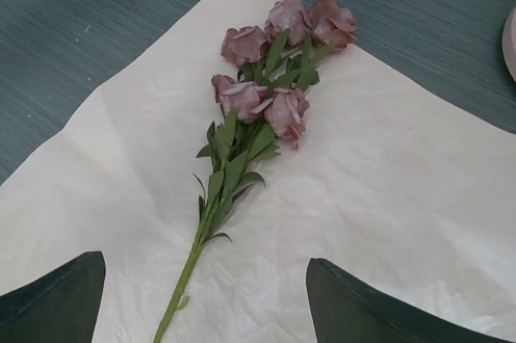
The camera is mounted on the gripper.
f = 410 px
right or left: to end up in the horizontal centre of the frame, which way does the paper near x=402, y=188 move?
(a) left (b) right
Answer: a
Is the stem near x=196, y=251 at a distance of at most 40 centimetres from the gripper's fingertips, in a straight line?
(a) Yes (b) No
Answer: a
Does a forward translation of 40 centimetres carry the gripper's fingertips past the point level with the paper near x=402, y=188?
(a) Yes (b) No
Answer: a
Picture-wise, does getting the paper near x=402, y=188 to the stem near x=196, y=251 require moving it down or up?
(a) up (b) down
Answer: b
